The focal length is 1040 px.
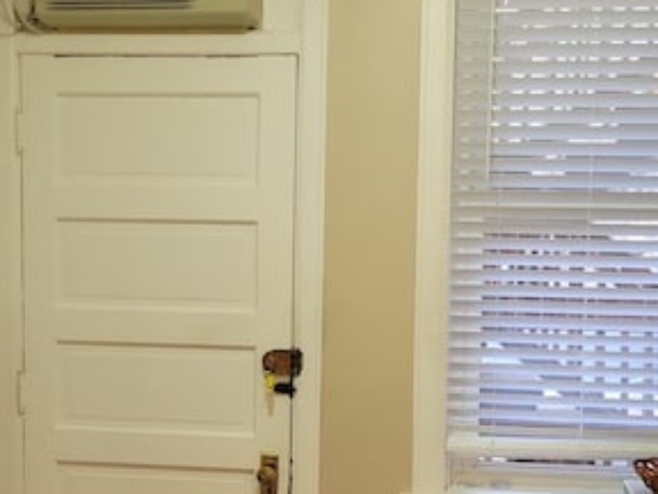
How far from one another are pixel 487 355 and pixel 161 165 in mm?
1081

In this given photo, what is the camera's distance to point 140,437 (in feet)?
9.98

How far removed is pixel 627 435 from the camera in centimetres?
287

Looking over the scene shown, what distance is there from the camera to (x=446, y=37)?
2916mm

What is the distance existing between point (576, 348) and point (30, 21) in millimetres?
1810

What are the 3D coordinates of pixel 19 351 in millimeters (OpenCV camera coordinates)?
(-914, 310, 3101)

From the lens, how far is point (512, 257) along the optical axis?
2.92 metres

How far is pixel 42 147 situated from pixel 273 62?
2.35ft

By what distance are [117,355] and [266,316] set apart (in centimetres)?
46

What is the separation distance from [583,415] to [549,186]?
648 millimetres

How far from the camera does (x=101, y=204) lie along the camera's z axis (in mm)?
3058

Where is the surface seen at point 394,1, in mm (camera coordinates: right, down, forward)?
(181, -670, 2943)

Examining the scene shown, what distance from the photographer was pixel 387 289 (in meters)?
2.94

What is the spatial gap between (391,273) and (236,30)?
31.7 inches

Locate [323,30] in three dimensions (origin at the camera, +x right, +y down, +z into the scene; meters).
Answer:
(-0.01, -0.59, 2.97)

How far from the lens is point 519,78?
2921mm

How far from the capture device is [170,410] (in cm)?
304

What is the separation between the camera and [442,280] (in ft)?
9.57
